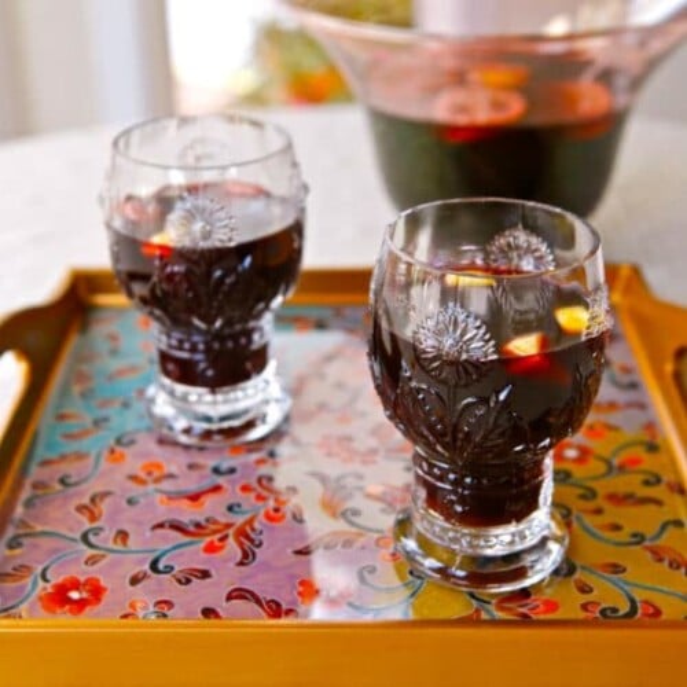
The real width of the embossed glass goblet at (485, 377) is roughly 3.4 inches.
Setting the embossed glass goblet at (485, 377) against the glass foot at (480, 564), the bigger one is the embossed glass goblet.
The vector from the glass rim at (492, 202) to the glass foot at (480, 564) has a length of 5.9 inches.
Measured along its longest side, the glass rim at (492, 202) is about 3.3 inches.
